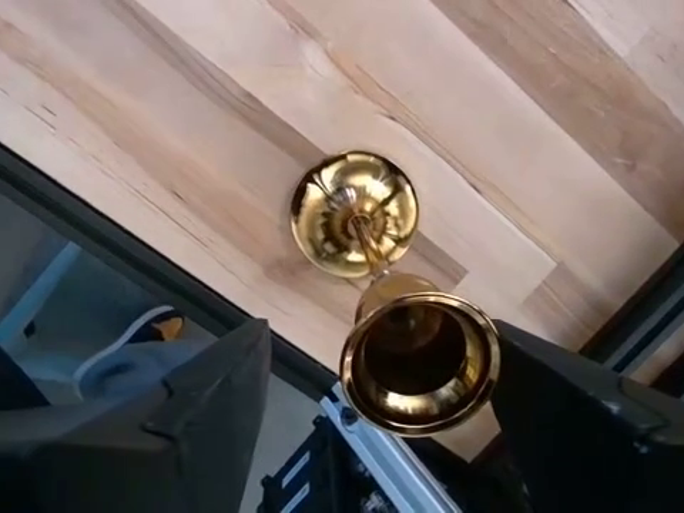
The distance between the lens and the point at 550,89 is 9.3 in.
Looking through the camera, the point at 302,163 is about 9.4 in away.
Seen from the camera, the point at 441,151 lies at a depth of 9.5 in.
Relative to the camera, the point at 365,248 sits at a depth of 9.5 in.
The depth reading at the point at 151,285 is 9.8 in.
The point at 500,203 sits 9.9 in from the camera.
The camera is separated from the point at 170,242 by 9.6 in.
